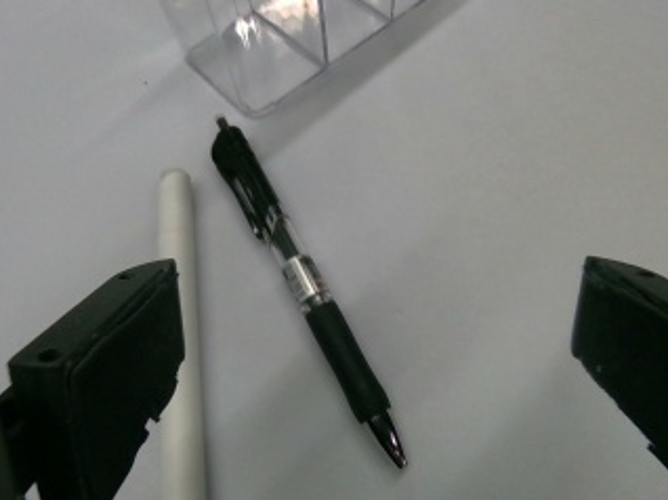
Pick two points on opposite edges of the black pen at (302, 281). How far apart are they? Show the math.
Actual size: about 13.8 cm
Endpoints: (219, 130), (404, 465)
Size in pixels = sqrt((404 - 219)^2 + (465 - 130)^2) = 383 px
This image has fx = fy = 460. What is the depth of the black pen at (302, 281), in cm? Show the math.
Depth = focal length * actual size / size in pixels = 460 * 13.8 / 383 = 16.6 cm
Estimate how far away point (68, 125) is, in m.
0.204
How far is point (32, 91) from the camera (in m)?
0.215
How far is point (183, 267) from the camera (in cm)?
16.1
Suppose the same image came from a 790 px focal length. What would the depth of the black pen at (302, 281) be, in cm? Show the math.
Depth = focal length * actual size / size in pixels = 790 * 13.8 / 383 = 28.5 cm
